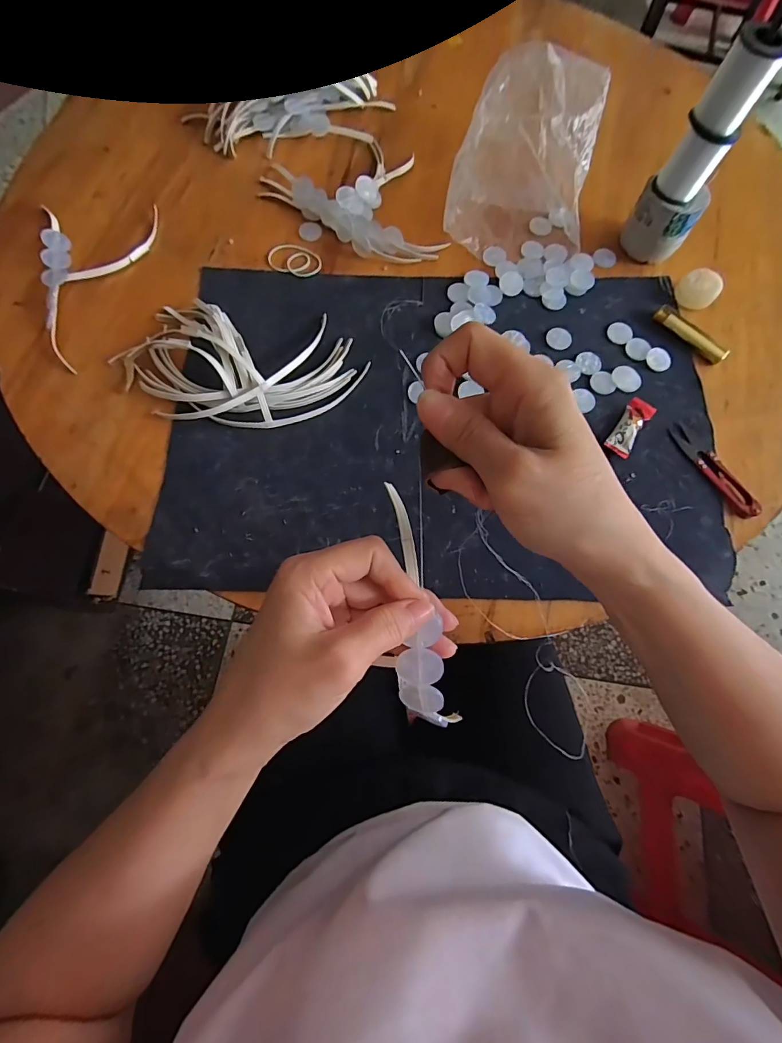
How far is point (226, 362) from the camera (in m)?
0.390
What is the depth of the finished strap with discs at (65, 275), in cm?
45.3
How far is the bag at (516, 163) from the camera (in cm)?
47.9
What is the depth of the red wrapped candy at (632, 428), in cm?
41.4
